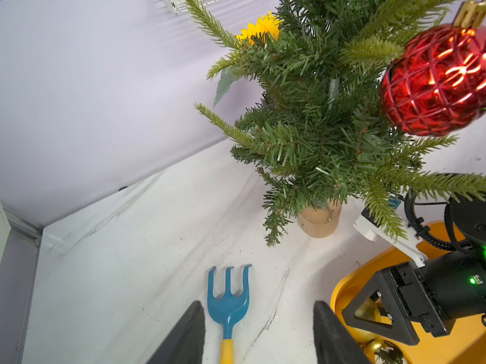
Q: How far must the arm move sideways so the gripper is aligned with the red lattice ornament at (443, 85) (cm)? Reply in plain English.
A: Measured sideways from the fingers, the position of the red lattice ornament at (443, 85) is 10.2 cm to the right.
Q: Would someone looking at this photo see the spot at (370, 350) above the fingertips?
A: No.
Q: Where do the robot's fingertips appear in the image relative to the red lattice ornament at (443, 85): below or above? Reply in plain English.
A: In the image, the robot's fingertips are below the red lattice ornament at (443, 85).
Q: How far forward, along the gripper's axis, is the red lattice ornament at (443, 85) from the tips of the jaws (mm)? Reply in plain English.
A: Along the gripper's pointing direction, the red lattice ornament at (443, 85) lies ahead of the fingertips by 71 mm.
